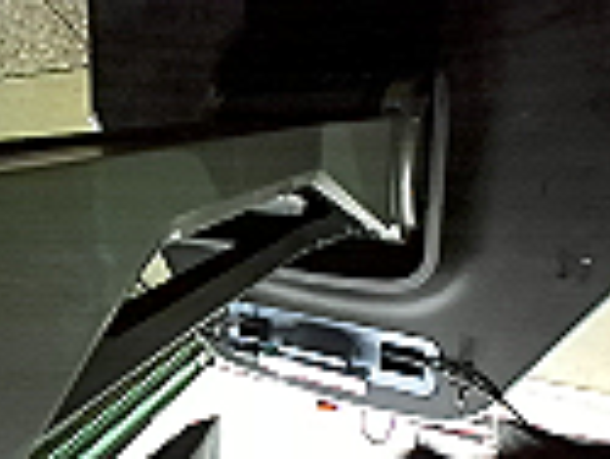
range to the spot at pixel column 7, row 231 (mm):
102
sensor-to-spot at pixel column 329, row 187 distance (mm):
259
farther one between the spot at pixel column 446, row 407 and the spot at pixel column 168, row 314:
spot at pixel column 446, row 407
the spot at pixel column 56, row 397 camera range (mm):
109
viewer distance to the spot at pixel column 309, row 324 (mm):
466
